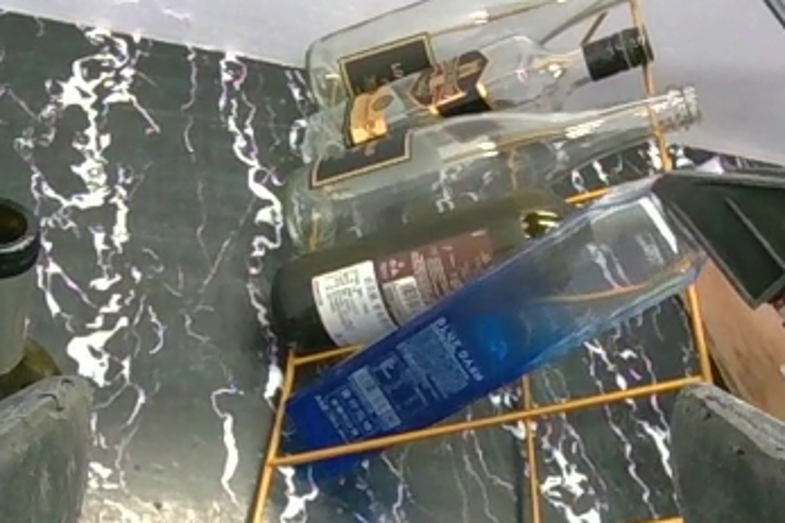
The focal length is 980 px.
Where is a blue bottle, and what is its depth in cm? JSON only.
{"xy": [492, 331], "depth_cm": 54.1}
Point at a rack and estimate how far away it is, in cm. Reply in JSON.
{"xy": [514, 506], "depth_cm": 69.2}
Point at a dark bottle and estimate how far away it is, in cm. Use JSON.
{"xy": [424, 268], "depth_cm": 62.4}
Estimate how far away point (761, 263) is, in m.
0.464
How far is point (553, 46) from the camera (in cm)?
77.0
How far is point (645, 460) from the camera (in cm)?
76.8
